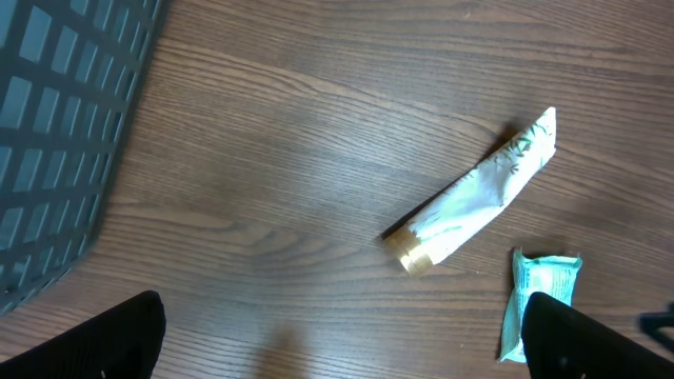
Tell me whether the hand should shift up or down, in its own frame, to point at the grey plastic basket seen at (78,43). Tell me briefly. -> Shift up.
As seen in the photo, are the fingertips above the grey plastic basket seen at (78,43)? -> No.
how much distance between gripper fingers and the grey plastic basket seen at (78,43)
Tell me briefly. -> 23.9 centimetres, roughly.
